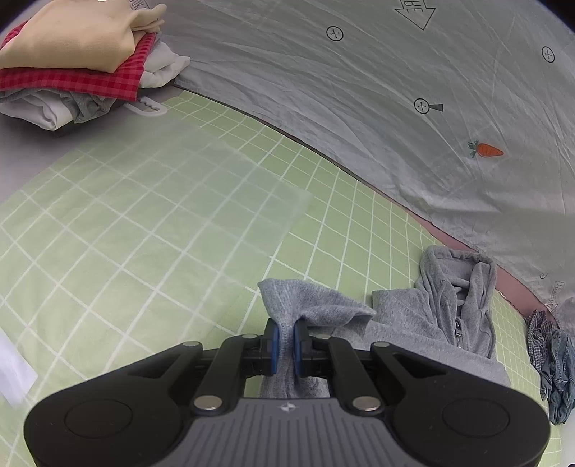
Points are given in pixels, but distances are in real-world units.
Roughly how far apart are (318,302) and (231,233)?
14.7 centimetres

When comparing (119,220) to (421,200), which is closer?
(119,220)

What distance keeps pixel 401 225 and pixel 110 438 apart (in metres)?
0.480

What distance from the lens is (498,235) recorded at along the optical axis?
0.457m

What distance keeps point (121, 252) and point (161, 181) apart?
10.3 centimetres

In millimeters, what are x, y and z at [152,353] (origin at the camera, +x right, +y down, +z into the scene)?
(-98, 67, 171)

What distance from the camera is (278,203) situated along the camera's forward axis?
1.068 ft

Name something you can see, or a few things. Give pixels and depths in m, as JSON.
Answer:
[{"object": "hoodie", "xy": [305, 305], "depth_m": 0.146}, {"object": "grey sheet", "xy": [359, 89], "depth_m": 0.375}]

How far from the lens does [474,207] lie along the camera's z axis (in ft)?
1.413

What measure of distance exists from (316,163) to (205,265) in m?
0.286

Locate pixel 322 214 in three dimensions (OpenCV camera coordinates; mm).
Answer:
(49, -64, 353)

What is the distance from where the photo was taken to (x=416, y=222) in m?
0.470

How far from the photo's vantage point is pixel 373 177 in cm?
45.6

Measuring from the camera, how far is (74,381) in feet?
0.426

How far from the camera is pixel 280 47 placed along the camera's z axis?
0.357 meters

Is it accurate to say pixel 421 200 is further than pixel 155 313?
Yes

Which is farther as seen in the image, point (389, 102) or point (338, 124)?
point (338, 124)

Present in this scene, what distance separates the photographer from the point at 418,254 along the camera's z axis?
0.410 metres
